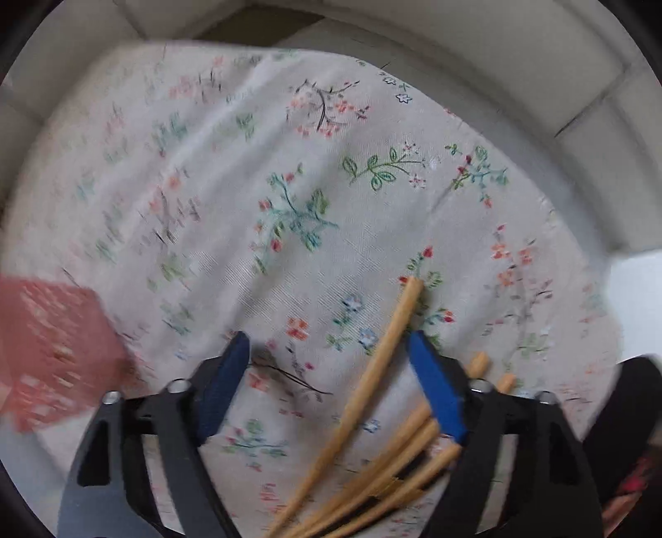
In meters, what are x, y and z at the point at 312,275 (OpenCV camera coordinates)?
(-0.009, 0.002, 0.115)

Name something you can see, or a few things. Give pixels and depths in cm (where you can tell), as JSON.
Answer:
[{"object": "top chopstick", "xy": [372, 364], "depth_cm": 10.5}, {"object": "pink holder", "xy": [46, 356]}]

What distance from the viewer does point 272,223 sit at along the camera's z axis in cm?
11.9

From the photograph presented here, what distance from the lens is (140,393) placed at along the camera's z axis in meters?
0.114

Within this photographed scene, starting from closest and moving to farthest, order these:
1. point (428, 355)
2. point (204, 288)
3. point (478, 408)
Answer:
point (478, 408) → point (428, 355) → point (204, 288)

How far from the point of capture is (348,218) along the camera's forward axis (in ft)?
0.383

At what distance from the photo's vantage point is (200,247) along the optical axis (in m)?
0.120

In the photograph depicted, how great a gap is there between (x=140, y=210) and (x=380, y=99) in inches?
6.35

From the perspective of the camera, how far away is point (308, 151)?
121mm

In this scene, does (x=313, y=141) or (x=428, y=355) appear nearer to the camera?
(x=428, y=355)

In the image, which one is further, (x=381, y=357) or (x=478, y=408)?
(x=381, y=357)

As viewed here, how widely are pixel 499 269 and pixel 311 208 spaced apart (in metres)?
0.100

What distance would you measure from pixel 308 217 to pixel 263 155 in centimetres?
4.4

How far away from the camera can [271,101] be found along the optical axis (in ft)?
0.415

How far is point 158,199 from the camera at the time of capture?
125 millimetres

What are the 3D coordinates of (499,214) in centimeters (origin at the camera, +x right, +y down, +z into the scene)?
(9.0, -3.0, 11.3)

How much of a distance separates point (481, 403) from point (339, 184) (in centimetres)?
11.0

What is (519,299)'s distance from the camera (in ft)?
0.355
